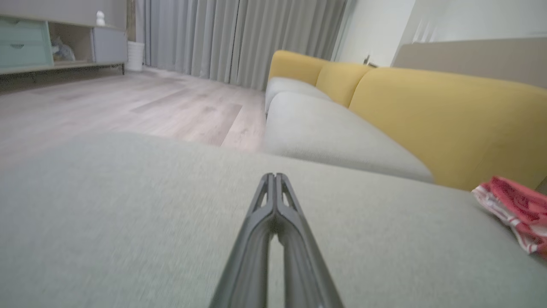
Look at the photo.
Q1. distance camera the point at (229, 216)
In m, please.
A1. 0.24 m

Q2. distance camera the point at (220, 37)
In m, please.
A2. 3.20 m

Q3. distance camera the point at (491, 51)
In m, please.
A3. 0.91 m

